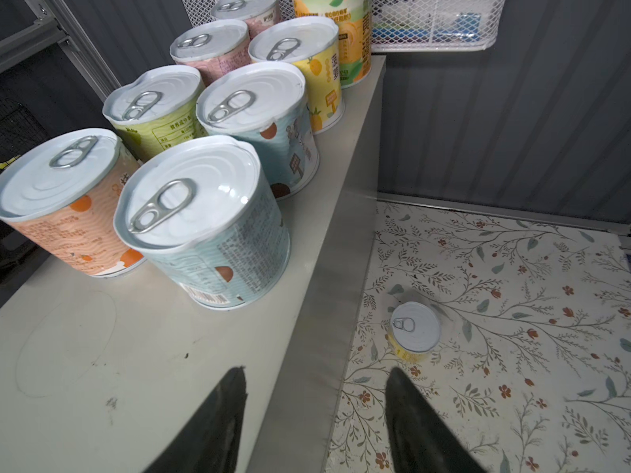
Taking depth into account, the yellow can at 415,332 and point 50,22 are 90.6 cm apart.
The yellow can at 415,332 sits 41.4 cm from the camera.
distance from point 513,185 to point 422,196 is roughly 18.1 cm
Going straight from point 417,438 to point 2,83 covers 83.6 cm.
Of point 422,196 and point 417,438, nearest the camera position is point 417,438.
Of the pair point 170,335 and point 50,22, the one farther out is point 50,22.
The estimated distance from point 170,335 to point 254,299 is 5.3 cm.
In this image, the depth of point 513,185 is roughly 54.9 cm.
